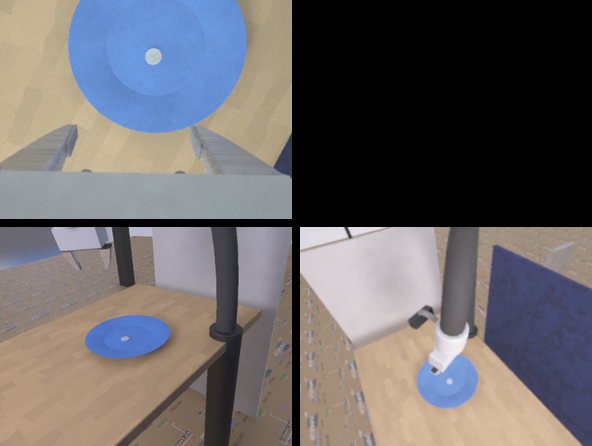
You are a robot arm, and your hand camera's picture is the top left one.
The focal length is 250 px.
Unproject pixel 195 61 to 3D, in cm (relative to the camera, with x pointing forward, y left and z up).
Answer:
(36.0, -7.0, 7.1)

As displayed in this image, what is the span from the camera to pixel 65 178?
85 mm

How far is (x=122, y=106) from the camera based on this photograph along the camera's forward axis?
0.359 meters

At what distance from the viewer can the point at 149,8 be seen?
33.5 cm

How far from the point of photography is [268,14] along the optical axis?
35.8cm

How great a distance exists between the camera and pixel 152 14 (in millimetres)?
338

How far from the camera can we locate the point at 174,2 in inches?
13.25

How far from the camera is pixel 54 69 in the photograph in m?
0.348

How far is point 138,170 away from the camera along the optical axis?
1.307ft

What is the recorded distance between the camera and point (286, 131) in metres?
0.405
